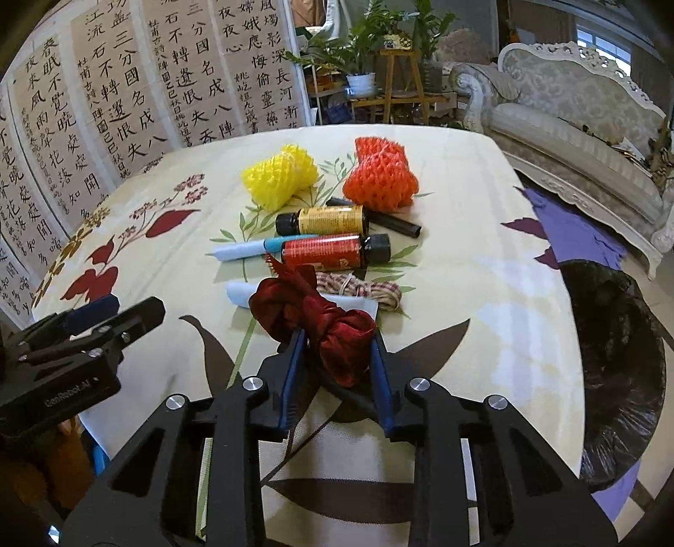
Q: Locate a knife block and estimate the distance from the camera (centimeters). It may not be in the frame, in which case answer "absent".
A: absent
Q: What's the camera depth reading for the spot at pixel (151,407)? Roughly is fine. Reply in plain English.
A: From where the picture was taken, the spot at pixel (151,407) is about 12 cm away.
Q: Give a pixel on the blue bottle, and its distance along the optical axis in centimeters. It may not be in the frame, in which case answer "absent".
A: absent
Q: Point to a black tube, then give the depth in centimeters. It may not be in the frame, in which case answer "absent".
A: (396,225), 19 cm
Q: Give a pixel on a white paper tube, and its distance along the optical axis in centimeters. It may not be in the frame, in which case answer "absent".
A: (240,293), 16 cm
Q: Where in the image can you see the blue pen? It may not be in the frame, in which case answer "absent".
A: (249,250)
